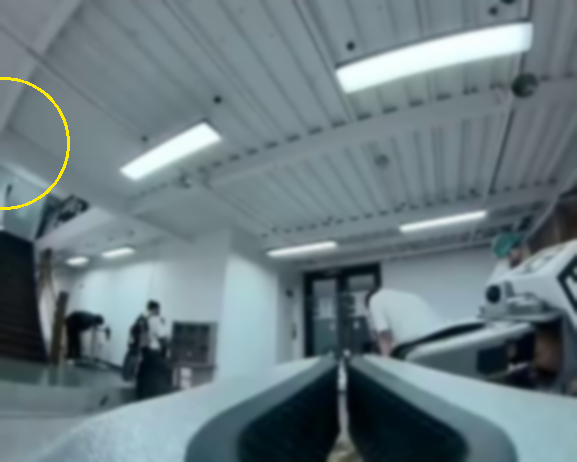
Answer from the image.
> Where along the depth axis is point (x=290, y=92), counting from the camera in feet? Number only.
7.0
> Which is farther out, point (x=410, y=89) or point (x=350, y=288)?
point (x=350, y=288)
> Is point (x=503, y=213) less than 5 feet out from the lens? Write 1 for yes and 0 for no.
0
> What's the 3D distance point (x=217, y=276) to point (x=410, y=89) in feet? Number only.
11.7
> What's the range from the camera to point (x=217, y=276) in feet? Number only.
13.5
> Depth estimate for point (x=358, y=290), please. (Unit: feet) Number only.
14.4
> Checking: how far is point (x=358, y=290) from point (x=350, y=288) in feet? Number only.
0.4
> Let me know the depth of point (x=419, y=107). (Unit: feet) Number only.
6.7
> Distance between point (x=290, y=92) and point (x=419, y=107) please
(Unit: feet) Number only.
3.8
